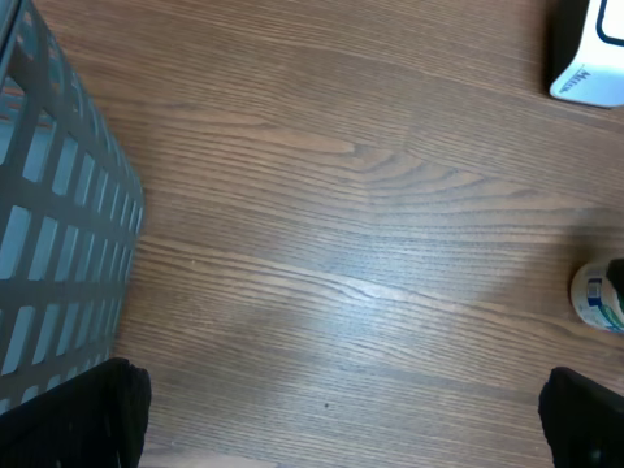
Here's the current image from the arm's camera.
Prompt: Estimate the sideways and vertical offset of the grey basket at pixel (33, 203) from the gripper's line of sight. (in millimeters)
Response: 112 millimeters left, 15 millimeters up

Prompt: Robot self-check: advance 100 millimeters in gripper direction; still short of the grey basket? Write 1 for yes and 0 for no.
Response: 0

